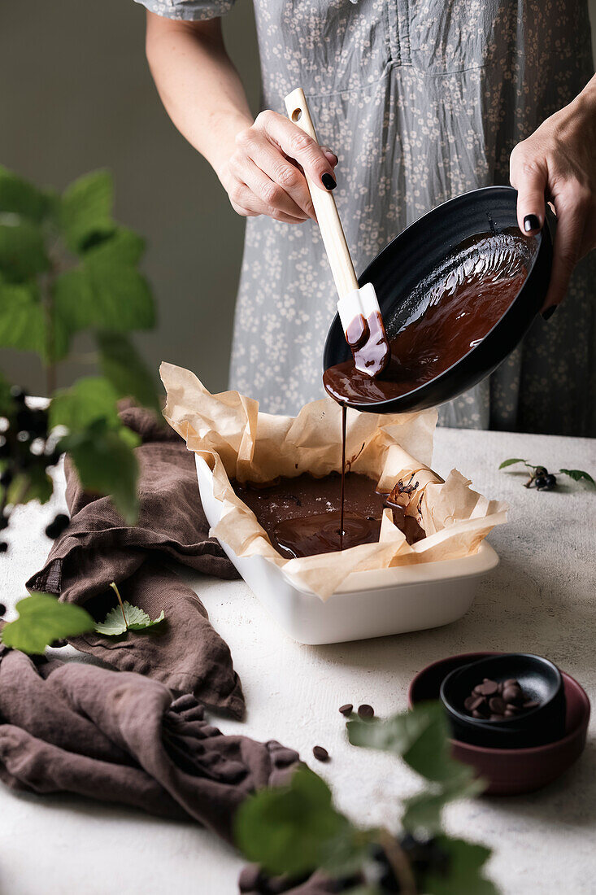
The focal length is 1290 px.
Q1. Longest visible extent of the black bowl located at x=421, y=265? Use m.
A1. 0.209 m.

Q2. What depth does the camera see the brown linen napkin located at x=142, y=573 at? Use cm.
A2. 99.9 cm.

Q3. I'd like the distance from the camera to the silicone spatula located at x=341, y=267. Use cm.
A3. 102.9 cm.

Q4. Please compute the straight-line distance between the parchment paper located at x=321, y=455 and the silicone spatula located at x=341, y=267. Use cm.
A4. 17.8 cm.

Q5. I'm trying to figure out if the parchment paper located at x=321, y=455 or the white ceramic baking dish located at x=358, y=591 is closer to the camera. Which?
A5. The white ceramic baking dish.

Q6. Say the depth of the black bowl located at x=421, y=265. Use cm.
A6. 105.8 cm.

